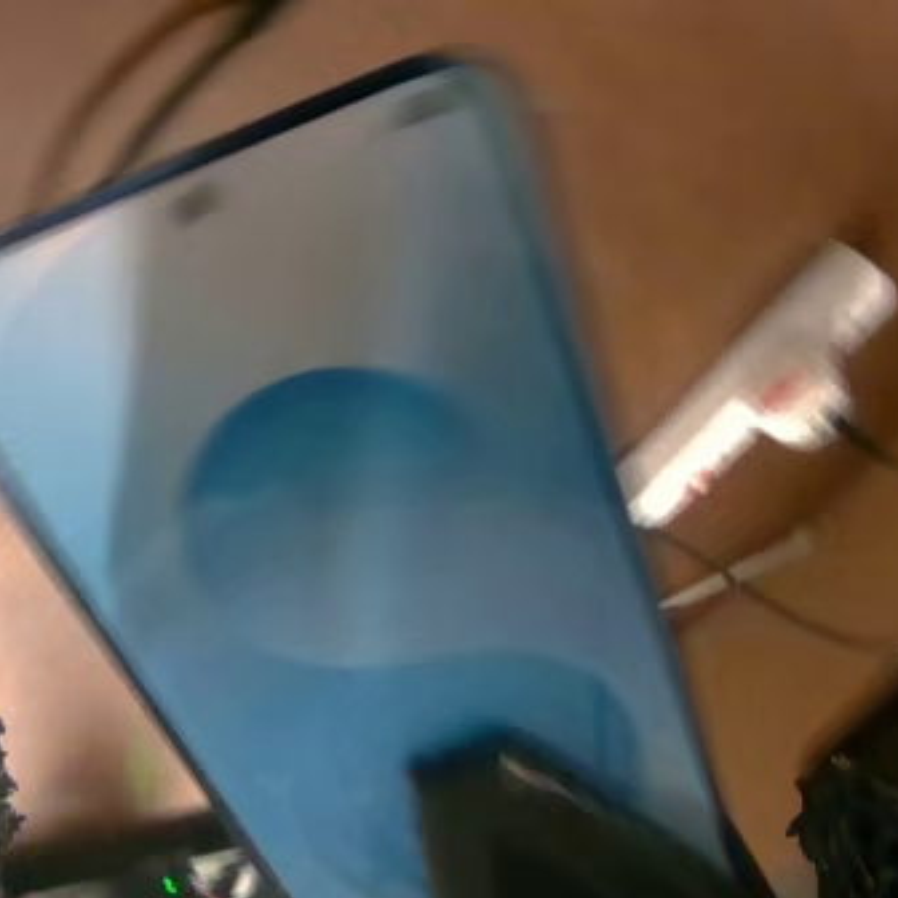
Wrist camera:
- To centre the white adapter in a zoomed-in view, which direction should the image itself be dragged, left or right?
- Left.
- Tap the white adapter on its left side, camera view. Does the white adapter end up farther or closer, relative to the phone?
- Farther.
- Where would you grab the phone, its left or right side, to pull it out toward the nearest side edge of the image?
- Left.
